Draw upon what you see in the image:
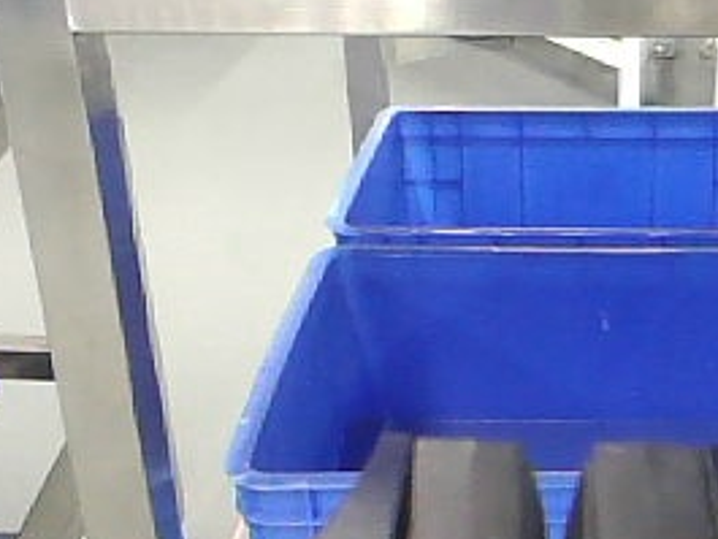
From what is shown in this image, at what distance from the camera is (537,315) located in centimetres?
105.1

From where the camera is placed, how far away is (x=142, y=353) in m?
0.68

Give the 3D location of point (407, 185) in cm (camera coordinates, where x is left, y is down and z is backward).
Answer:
(-5.0, -8.8, -138.6)

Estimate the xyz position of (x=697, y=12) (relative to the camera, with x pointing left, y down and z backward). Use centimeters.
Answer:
(-14.3, -11.0, -55.5)

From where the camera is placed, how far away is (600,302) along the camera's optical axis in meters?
1.04

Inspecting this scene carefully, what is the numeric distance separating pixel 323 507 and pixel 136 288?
19.2 centimetres

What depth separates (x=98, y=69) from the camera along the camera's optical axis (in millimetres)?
624

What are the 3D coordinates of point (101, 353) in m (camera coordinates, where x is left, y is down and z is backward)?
(0.122, 0.040, -0.662)

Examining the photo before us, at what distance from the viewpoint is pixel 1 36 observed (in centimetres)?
61.1

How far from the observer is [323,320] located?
39.14 inches

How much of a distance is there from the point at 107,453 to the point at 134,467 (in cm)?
1.5

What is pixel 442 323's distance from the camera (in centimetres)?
106.4

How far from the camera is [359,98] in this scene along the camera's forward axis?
1363 millimetres

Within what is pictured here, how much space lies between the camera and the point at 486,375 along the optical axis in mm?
1077

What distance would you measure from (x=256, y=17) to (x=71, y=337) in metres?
0.18
